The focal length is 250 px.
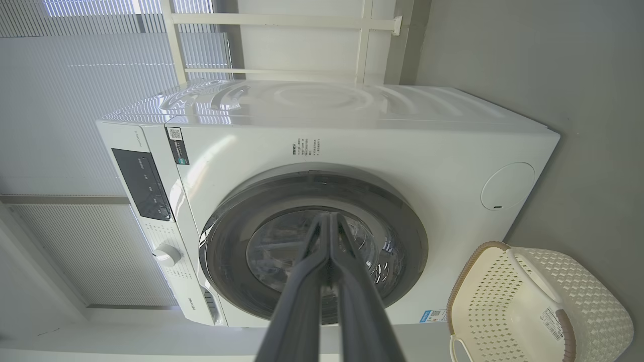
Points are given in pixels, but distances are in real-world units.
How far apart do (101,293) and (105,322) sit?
21.2cm

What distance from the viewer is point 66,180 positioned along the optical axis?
4.251 feet

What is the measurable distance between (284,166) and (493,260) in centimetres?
42.1

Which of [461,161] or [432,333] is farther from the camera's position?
[432,333]

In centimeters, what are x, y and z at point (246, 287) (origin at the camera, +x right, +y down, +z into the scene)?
(-16.9, 23.8, 54.2)

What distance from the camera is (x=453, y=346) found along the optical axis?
1.648 feet

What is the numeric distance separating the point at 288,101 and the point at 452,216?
0.402m

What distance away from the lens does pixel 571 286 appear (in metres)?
0.332

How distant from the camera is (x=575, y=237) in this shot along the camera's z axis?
1.269 feet

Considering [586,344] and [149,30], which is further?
[149,30]

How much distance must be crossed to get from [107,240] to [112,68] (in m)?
1.084

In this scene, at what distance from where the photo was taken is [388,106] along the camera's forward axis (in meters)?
0.501

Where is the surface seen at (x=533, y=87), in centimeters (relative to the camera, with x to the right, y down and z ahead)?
(41.4, -18.2, 46.9)

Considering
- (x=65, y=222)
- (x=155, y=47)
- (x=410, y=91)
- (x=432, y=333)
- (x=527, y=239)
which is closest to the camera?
(x=527, y=239)

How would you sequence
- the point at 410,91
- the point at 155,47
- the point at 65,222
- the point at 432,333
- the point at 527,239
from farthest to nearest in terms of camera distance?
the point at 65,222, the point at 155,47, the point at 432,333, the point at 410,91, the point at 527,239

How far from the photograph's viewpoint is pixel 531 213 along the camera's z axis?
0.473 m

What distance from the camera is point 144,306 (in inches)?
73.04

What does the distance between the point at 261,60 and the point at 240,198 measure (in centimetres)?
84.2

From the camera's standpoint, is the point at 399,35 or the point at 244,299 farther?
the point at 399,35

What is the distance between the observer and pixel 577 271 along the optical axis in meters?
0.360

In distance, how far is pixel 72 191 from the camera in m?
1.332

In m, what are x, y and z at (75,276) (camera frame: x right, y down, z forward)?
(-1.759, 0.687, 1.654)

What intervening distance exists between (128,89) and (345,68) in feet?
3.245
